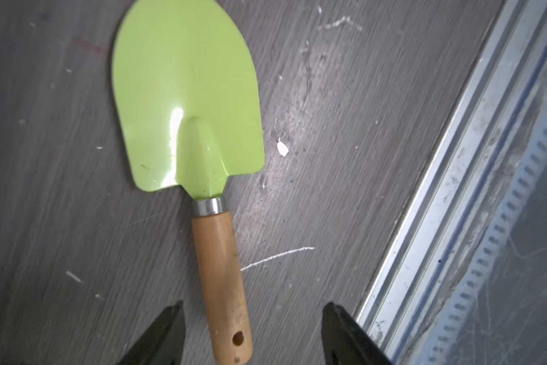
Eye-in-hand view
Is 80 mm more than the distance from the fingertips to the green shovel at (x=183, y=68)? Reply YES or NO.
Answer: NO
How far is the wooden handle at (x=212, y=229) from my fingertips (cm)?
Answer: Measured from the fingertips, the wooden handle at (x=212, y=229) is 4.6 cm away.
